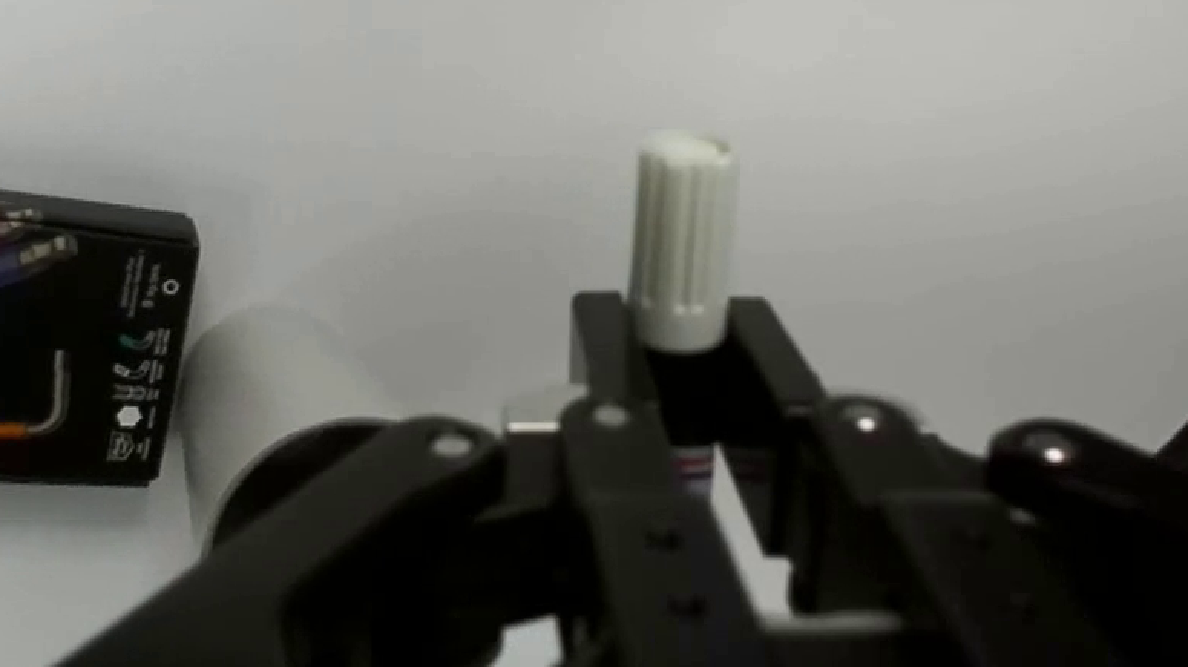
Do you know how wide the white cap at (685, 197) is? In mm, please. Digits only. 14
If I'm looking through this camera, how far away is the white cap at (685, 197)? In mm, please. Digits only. 161
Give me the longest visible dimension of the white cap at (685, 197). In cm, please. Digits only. 3.2
